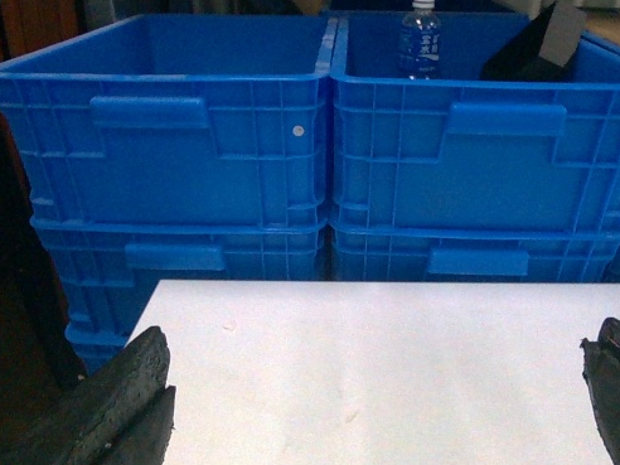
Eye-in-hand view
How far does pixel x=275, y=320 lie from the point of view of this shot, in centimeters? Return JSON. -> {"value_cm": 49.5}
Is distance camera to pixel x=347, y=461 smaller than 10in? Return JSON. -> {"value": false}
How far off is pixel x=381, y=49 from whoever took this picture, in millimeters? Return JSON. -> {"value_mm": 813}
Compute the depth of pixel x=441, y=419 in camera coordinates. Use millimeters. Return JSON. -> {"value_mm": 390}
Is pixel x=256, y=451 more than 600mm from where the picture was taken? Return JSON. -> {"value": false}
